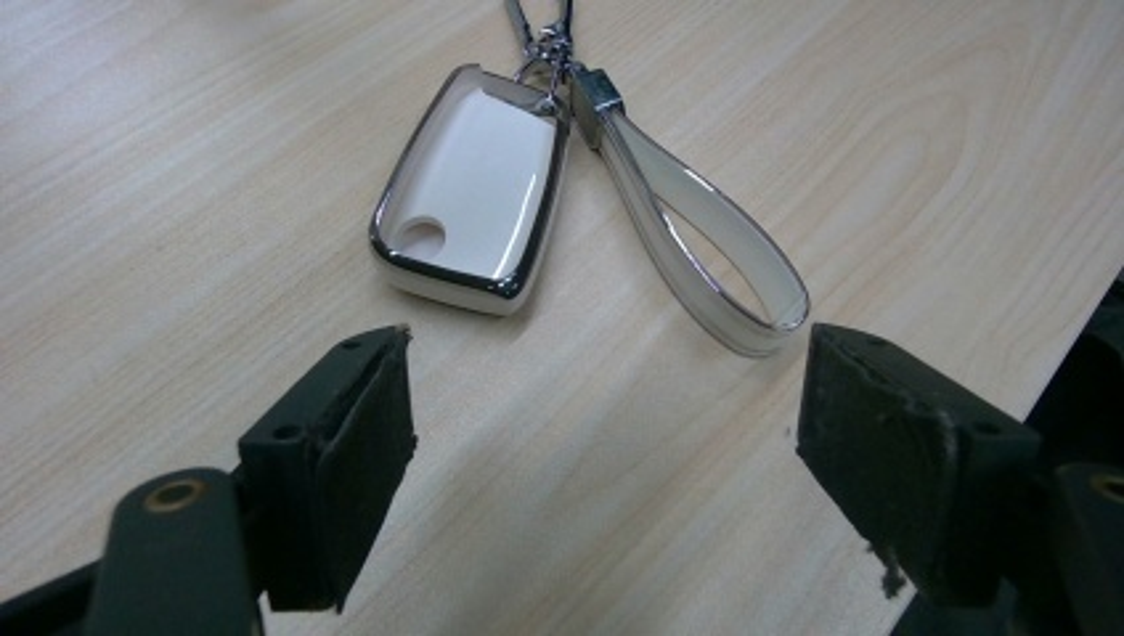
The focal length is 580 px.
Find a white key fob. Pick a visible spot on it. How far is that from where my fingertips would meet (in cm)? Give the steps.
Where the fingertips would meet: pixel (611, 356), depth ≈ 11.4 cm
White key fob: pixel (465, 205), depth ≈ 14.4 cm
Ahead = object depth − fingertip depth = 14.4 − 11.4 = 3.0 cm
Right of the fingertips ≈ -3.4 cm
Down from the fingertips ≈ -3.6 cm
Distance = √(ahead² + right² + down²) = √(3.0² + (-3.4)² + (-3.6)²) = 5.8 cm
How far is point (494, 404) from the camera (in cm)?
13.5
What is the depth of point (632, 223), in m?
0.157
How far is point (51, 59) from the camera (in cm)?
17.4
